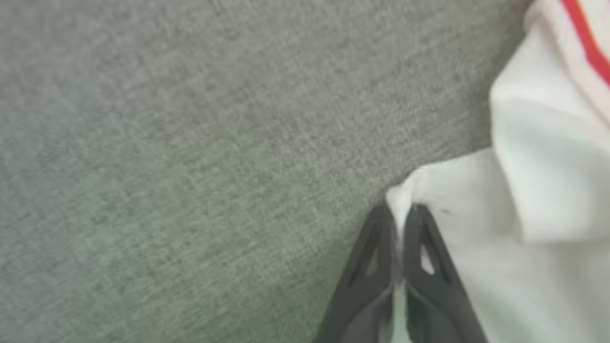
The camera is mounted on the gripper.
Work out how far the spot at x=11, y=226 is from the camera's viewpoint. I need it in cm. About 11 centimeters.
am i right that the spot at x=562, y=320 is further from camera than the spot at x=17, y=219 No.
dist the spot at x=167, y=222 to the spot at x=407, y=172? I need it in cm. About 5 centimeters.
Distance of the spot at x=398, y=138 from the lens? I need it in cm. About 10 centimeters.
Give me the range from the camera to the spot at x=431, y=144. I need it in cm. About 10 centimeters.
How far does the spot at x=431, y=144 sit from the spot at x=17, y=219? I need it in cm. About 9 centimeters.
